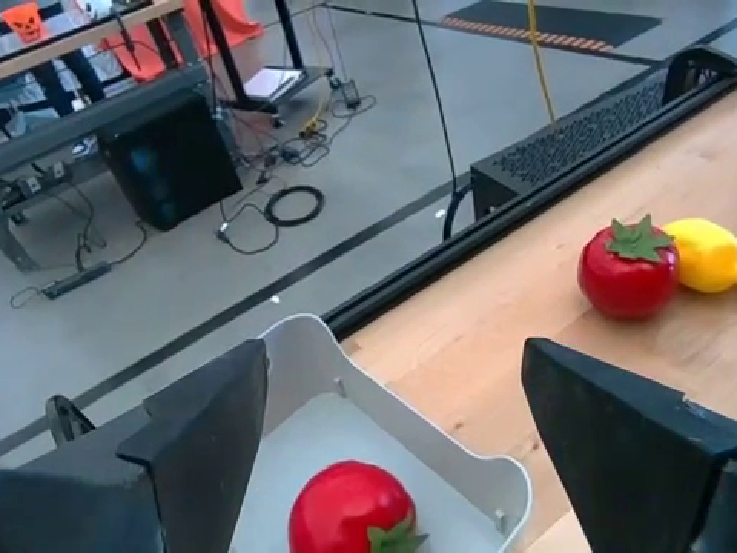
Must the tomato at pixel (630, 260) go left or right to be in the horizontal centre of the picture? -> Left.
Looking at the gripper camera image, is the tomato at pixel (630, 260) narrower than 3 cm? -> No.
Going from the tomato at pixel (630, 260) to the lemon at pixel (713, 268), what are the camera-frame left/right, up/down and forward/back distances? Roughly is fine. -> 7 cm to the right, 0 cm down, 1 cm forward.
